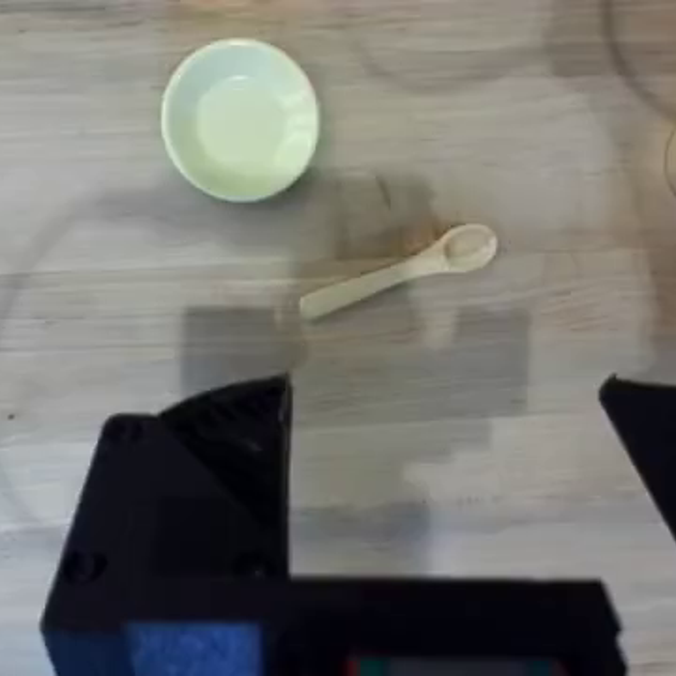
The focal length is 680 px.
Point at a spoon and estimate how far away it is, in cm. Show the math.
Position in the image: (460, 252)
Edge pixels: (301, 299), (497, 238)
Span in pixels = √((497 − 301)² + (299 − 238)²) = 205 px
Real span ≈ 11.0 cm
Depth = focal length × real span ÷ span in pixels = 680 × 11.0 ÷ 205 = 36.5 cm
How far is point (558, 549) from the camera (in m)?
0.396
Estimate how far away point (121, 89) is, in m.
0.351
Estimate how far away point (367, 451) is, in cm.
38.2
